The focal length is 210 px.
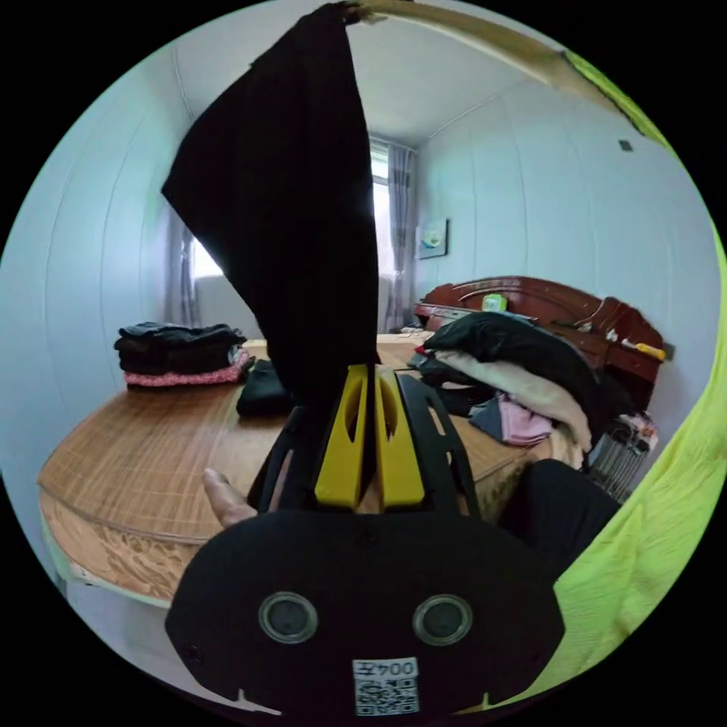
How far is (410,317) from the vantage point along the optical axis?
2721mm

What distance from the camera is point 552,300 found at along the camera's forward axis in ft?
3.47

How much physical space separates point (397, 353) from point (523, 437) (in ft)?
3.29

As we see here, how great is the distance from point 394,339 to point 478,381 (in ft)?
3.73

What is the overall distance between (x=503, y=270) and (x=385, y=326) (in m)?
1.60

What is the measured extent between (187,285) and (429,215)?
2879 mm

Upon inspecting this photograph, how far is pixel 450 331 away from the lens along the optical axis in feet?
3.01

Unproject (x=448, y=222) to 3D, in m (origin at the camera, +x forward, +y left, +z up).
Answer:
(1.901, -0.912, 1.619)

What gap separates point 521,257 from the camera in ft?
4.20

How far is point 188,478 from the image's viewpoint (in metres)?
0.31

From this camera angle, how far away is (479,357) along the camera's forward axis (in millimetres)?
754

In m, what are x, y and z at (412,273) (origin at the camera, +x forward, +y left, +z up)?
(2.619, -0.622, 1.278)

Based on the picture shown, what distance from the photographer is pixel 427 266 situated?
237.3 cm

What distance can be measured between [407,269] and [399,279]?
0.18 meters

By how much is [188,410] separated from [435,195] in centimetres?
298.3

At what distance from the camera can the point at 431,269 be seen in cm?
232.8

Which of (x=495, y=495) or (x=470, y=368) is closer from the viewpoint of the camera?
(x=495, y=495)

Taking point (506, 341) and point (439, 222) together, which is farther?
point (439, 222)

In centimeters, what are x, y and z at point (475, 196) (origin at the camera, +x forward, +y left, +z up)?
(148.6, -107.1, 168.2)

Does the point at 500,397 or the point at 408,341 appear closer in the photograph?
the point at 500,397

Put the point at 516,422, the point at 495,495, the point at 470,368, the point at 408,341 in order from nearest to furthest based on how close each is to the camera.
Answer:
the point at 495,495 < the point at 516,422 < the point at 470,368 < the point at 408,341

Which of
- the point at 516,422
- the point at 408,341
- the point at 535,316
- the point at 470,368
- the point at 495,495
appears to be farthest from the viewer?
the point at 408,341

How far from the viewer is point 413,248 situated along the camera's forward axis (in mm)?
2498
